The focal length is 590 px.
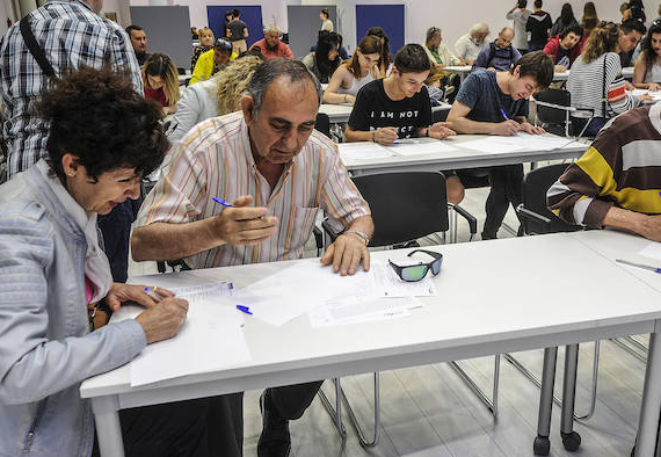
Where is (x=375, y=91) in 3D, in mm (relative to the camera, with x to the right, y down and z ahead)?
(279, -856, 3630)

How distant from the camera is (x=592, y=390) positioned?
7.67 ft

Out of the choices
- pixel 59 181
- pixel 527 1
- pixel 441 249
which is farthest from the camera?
pixel 527 1

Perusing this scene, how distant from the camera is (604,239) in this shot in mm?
1880

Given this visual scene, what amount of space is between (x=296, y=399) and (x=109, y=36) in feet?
5.10

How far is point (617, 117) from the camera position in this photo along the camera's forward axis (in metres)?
1.95

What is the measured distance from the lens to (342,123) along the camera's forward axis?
15.3ft

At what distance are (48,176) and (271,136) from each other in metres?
0.63

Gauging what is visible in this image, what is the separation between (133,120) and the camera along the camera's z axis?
1.25 metres

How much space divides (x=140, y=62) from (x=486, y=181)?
3.83 meters

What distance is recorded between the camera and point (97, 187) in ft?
4.19

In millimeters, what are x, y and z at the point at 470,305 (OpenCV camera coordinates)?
(351, 193, 1467)

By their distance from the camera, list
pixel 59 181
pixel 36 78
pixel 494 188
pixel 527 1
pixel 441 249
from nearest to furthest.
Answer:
pixel 59 181 < pixel 441 249 < pixel 36 78 < pixel 494 188 < pixel 527 1

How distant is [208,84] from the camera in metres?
3.41

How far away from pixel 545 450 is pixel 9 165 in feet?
7.26

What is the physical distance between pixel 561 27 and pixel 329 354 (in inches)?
350

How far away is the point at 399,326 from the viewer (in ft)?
4.51

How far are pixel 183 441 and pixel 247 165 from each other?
804 mm

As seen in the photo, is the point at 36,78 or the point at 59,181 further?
the point at 36,78

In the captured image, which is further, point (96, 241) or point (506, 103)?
point (506, 103)

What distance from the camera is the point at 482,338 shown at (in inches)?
52.0

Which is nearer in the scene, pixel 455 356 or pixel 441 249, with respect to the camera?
pixel 455 356

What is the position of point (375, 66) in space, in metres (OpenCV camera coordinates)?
(0.36, -1.29, 4.65)
